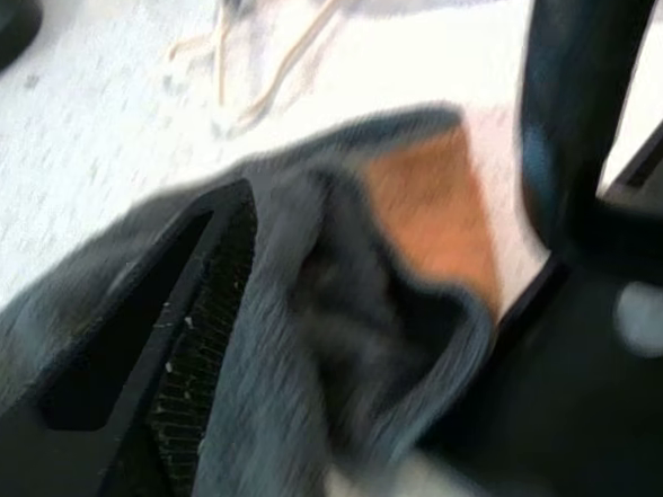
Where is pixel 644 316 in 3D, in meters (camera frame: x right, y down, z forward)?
(0.097, 0.021, 0.216)

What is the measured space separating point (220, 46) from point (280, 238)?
18.8 centimetres

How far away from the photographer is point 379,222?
0.243 metres

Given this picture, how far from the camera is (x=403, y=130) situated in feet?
0.963

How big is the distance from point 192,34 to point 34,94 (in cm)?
8.5

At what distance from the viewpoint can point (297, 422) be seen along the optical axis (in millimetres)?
213

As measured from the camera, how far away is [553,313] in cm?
24.5

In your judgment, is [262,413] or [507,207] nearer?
[262,413]

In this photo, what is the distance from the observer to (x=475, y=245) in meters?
0.256

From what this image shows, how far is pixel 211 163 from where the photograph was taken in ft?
1.102

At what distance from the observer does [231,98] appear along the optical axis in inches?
14.39

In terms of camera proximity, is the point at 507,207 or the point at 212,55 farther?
the point at 212,55

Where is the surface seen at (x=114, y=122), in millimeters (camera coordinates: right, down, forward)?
(-102, -61, 374)

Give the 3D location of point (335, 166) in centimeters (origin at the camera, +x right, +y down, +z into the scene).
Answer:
(0.2, -2.7, 24.2)

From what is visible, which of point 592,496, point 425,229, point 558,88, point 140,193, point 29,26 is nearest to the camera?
point 558,88

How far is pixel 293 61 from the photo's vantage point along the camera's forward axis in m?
0.375

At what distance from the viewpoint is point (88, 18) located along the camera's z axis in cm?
44.8

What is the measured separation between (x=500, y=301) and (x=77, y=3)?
13.31 inches

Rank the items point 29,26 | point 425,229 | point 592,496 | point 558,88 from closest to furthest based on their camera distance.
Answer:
point 558,88
point 592,496
point 425,229
point 29,26

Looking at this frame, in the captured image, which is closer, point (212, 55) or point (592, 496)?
point (592, 496)

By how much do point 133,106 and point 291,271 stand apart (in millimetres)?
194

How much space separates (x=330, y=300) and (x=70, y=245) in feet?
0.460

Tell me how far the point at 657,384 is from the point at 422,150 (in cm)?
11.5
